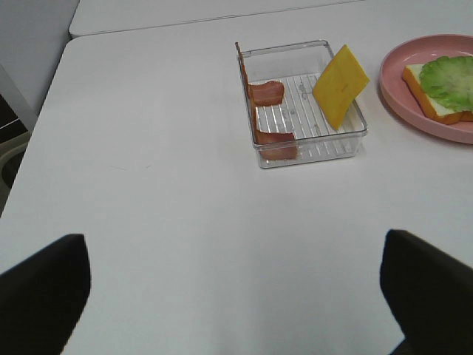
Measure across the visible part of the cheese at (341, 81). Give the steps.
Actual size ≈ 8.0 cm
Opposite edges: (323, 112), (356, 59)
Size in pixels = √((356 - 323)² + (112 - 59)²) = 62 px
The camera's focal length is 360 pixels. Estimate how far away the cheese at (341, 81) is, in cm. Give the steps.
Depth = focal length · actual size / size in pixels = 360 · 8.0 / 62 = 46.5 cm
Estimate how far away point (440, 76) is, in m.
0.485
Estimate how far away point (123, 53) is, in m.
0.649
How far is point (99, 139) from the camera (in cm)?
51.4
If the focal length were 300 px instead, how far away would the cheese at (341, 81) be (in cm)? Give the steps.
Depth = focal length · actual size / size in pixels = 300 · 8.0 / 62 = 38.7 cm
